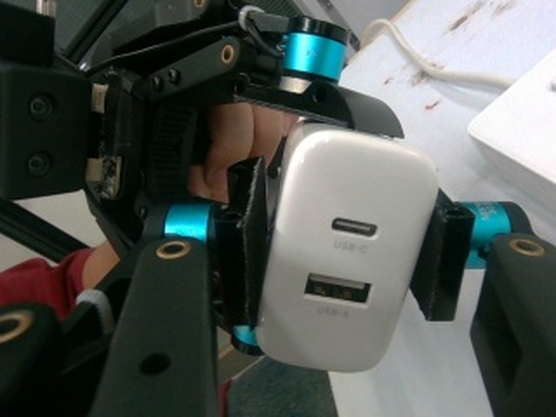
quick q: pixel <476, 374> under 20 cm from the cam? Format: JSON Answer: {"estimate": true}
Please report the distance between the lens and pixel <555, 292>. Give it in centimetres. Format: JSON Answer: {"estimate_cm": 5.9}
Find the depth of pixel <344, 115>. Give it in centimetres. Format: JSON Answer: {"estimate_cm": 8.7}
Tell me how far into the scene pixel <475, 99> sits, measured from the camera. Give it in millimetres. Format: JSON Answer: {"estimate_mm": 251}
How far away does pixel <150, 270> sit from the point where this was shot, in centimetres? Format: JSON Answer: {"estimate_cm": 6.7}
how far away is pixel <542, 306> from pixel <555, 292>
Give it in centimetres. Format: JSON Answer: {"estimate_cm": 0.5}
